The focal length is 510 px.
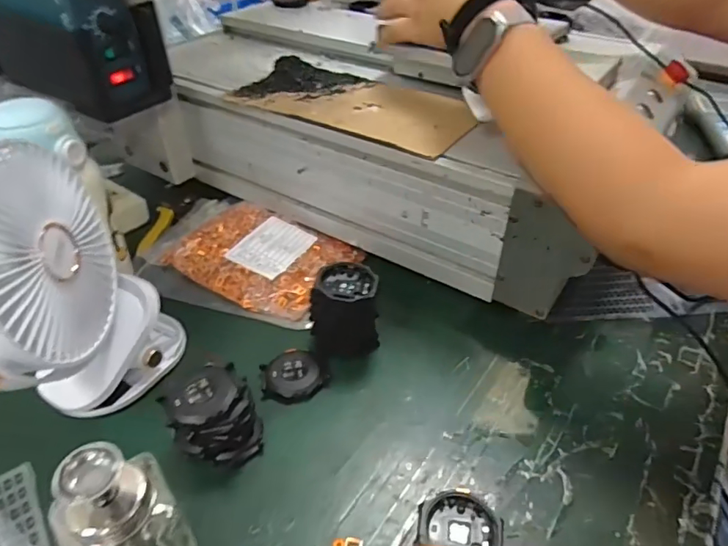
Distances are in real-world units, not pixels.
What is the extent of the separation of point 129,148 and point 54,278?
34.9 cm

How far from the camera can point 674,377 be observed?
1.372 feet

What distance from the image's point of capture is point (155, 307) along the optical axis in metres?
0.41

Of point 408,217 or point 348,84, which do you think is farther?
point 348,84

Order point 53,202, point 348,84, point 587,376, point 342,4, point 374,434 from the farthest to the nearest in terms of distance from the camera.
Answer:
point 342,4 > point 348,84 > point 587,376 > point 374,434 > point 53,202

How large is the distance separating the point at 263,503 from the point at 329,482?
0.05 meters

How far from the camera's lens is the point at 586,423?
1.265ft

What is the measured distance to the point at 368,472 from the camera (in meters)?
0.36

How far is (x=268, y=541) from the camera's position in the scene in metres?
0.32

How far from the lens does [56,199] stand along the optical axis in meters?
0.34

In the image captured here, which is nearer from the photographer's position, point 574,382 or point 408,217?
point 574,382

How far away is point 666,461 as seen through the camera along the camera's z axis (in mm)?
360

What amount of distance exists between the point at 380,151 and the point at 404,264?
11.7 centimetres

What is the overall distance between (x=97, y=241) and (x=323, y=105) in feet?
0.77

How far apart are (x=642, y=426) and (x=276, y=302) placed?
0.33 m

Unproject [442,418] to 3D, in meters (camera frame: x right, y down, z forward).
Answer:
(0.062, 0.113, 0.392)

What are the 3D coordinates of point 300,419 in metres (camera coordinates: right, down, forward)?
(-0.049, 0.114, 0.393)

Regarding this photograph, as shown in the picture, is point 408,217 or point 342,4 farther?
point 342,4

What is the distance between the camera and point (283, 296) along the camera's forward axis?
1.599 ft

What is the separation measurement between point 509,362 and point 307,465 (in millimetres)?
191

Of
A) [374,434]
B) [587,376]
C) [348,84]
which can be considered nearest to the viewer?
[374,434]

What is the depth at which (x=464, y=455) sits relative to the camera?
14.48 inches

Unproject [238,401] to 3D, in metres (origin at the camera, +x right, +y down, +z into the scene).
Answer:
(-0.087, 0.089, 0.351)
